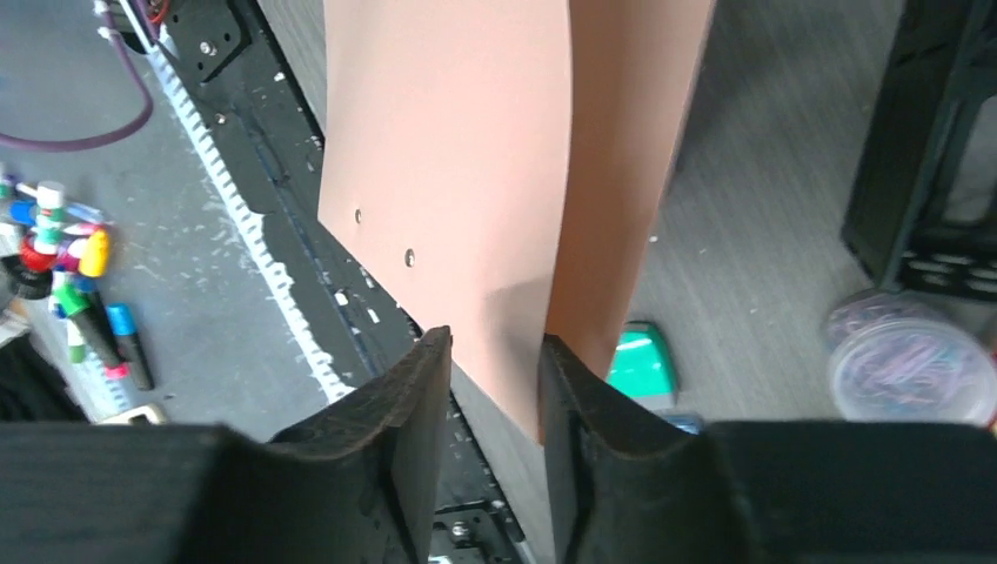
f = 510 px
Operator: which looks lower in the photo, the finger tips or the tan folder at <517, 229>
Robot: the finger tips
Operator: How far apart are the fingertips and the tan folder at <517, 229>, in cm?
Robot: 3.4 cm
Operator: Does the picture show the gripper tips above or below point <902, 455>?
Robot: above
